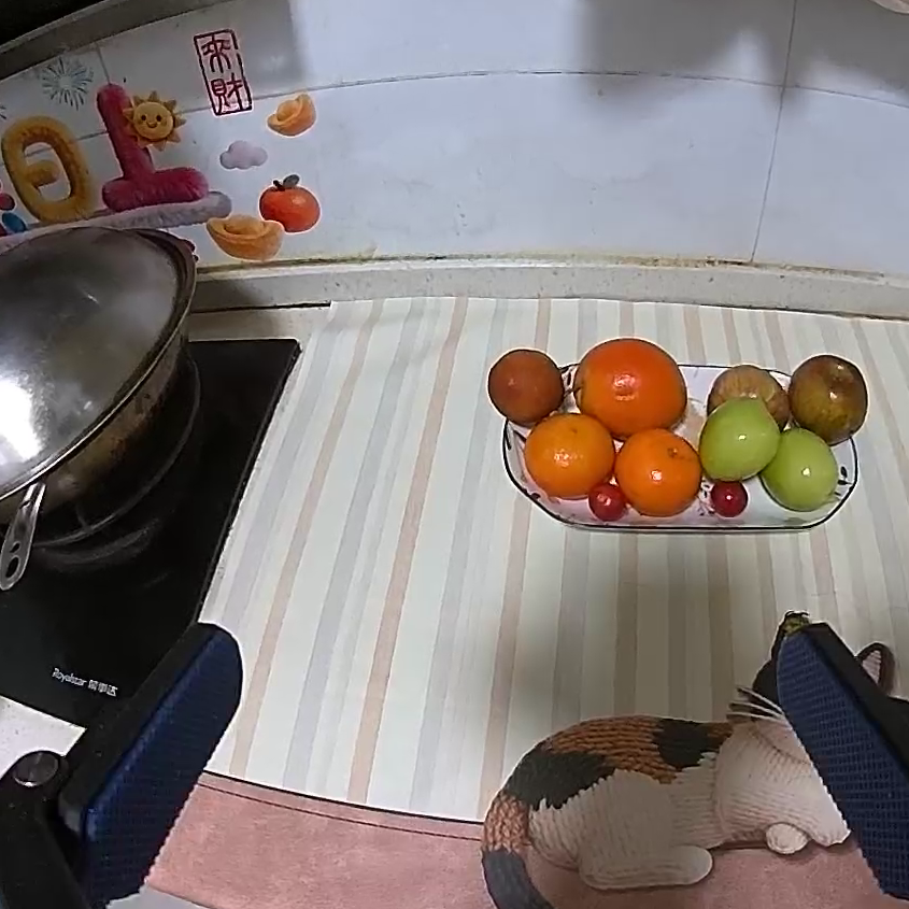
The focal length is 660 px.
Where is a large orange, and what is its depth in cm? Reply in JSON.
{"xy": [629, 382], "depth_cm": 46.6}
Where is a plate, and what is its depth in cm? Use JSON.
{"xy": [761, 513], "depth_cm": 45.8}
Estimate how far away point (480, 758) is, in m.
0.374
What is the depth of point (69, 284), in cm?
42.7
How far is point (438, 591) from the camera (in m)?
0.451
